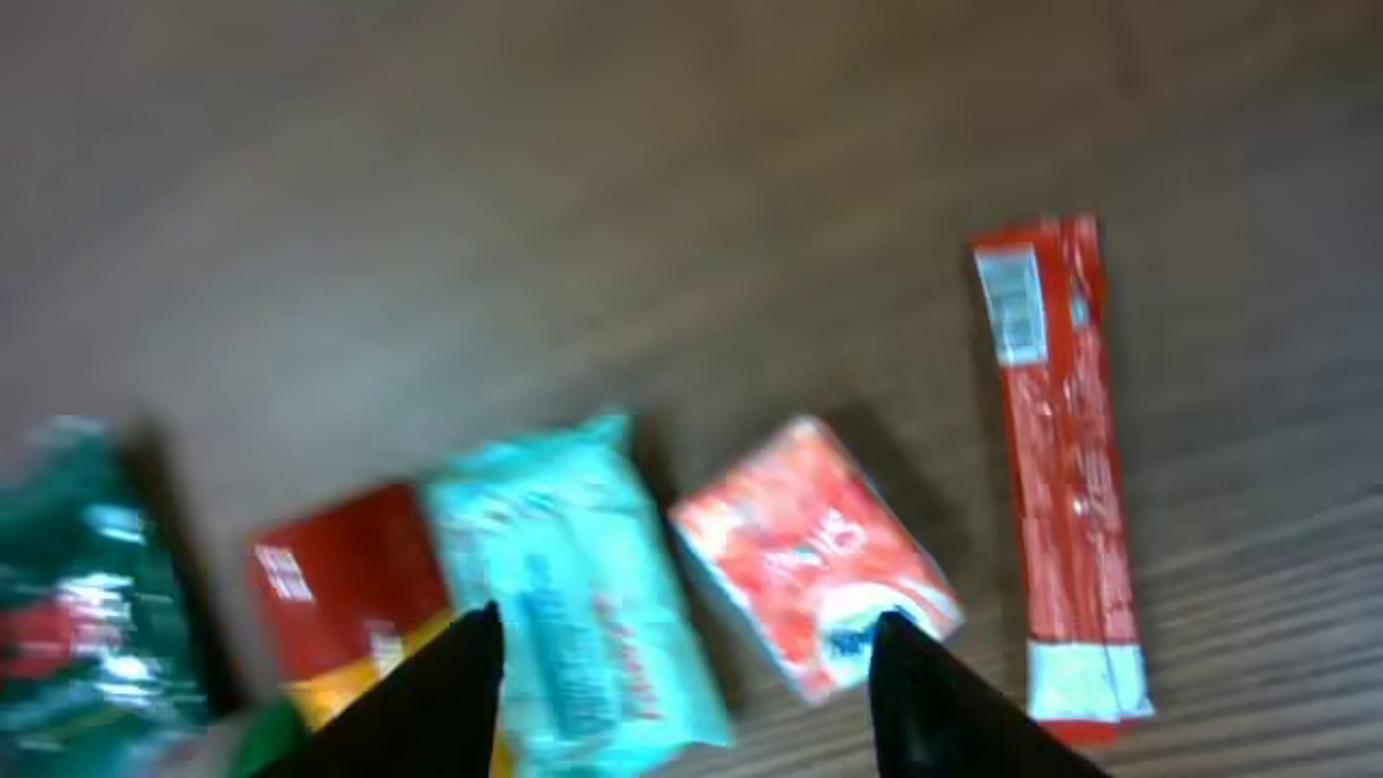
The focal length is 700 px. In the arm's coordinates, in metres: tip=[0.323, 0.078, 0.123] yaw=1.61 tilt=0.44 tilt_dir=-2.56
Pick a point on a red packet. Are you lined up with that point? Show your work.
Red packet: at (817, 550)
Going straight down, the gripper lands at: (779, 486)
Offset right in the image ≈ 0.012 m
Offset up in the image ≈ -0.017 m
Image right, in the arm's axes = (cos(yaw), sin(yaw)) = (cos(1.61), sin(1.61)) = (-0.039, 0.999)
Image up, in the arm's axes = (-sin(yaw), cos(yaw)) = (-0.999, -0.039)
Move = offset right * image right + offset up * image up = 0.012 * (-0.039, 0.999) + (-0.017) * (-0.999, -0.039) = (0.017, 0.013) m
Target = tip + move = (0.323, 0.078) + (0.017, 0.013) = (0.340, 0.091) m
Length of the move = sqrt(0.017^2 + 0.013^2) = 0.021 m
Lined up (within 0.02 m)? 0.021 >= 0.02, so no
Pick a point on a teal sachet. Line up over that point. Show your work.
Teal sachet: at (575, 584)
Going straight down, the gripper lands at: (779, 486)
Offset right in the image ≈ -0.064 m
Offset up in the image ≈ -0.036 m
Image right, in the arm's axes = (cos(yaw), sin(yaw)) = (cos(1.61), sin(1.61)) = (-0.039, 0.999)
Image up, in the arm's axes = (-sin(yaw), cos(yaw)) = (-0.999, -0.039)
Move = offset right * image right + offset up * image up = -0.064 * (-0.039, 0.999) + (-0.036) * (-0.999, -0.039) = (0.038, -0.063) m
Target = tip + move = (0.323, 0.078) + (0.038, -0.063) = (0.361, 0.015) m
Length of the move = sqrt(0.038^2 + (-0.063)^2) = 0.074 m
Lined up to begin with (within 0.02 m)? 0.074 >= 0.02, so no
